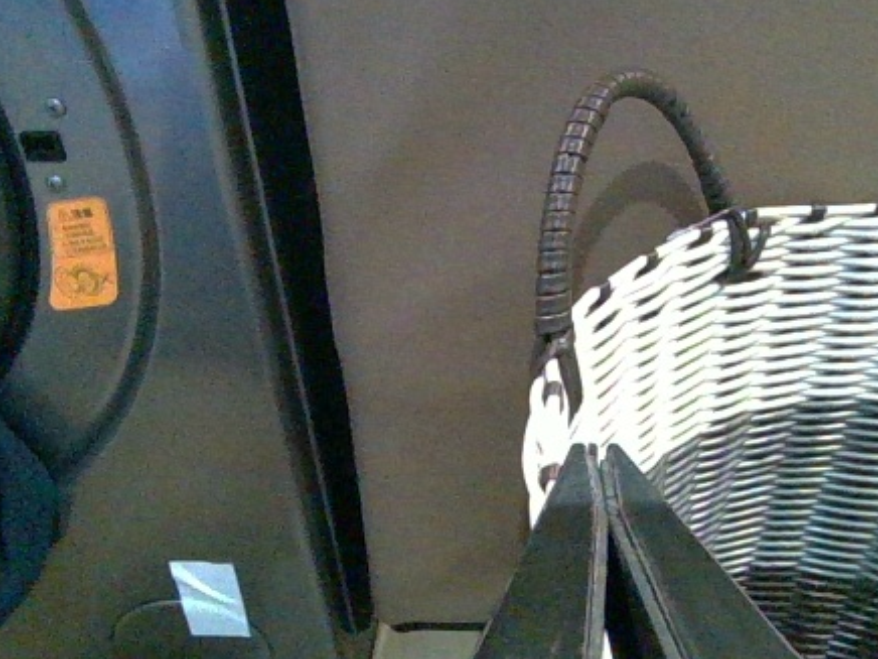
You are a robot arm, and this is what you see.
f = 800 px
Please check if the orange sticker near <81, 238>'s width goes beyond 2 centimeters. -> yes
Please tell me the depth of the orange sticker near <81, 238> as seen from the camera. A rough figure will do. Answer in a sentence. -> Its depth is about 41 centimeters.
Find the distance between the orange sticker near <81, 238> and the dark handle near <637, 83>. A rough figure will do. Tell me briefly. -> roughly 29 centimeters
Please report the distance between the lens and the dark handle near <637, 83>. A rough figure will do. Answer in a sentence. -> It's roughly 31 centimeters from the lens.
